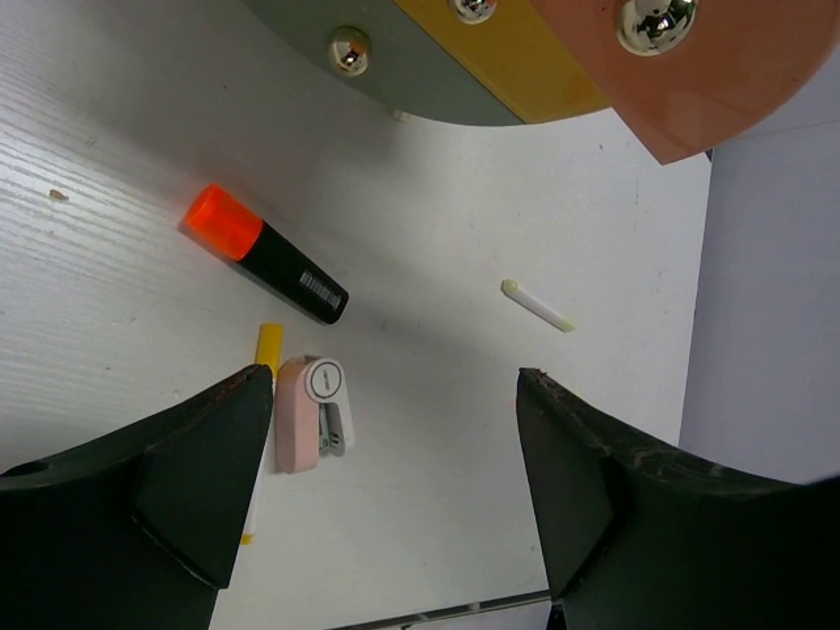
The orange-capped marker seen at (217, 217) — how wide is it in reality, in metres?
0.026 m
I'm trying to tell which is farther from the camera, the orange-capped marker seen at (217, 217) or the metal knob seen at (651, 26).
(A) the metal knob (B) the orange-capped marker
B
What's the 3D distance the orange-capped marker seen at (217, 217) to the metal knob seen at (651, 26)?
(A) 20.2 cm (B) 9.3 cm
A
